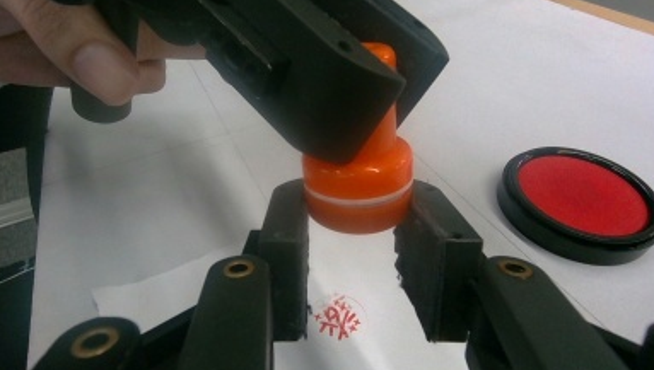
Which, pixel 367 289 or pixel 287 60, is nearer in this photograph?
pixel 287 60

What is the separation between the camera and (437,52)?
0.08 m

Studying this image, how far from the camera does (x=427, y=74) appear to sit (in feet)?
0.26

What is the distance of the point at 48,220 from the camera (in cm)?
18.0

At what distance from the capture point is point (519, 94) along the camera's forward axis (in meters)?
0.27

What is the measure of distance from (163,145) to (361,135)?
7.31 inches

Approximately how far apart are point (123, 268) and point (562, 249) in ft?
0.63

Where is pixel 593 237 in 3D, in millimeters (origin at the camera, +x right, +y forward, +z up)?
(112, 157, -22)

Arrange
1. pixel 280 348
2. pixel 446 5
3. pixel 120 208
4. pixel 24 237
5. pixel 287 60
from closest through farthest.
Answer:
pixel 287 60
pixel 280 348
pixel 120 208
pixel 446 5
pixel 24 237

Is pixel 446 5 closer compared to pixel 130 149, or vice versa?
pixel 130 149

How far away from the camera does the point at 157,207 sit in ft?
0.61

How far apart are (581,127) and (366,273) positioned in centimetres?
18.1

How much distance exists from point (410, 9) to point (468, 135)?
21.4 centimetres

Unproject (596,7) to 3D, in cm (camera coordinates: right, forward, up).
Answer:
(31.2, 43.5, 20.6)

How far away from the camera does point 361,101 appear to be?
0.07 meters

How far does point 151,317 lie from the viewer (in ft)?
0.47

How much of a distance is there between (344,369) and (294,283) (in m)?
0.07

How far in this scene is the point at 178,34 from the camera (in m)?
0.07

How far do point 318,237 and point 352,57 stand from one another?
122 millimetres

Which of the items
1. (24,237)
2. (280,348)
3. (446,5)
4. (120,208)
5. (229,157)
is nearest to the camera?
(280,348)

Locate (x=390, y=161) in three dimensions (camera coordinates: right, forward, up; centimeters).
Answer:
(1.4, 8.0, 0.5)

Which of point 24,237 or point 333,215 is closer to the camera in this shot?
point 333,215

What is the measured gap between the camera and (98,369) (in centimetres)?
5.0
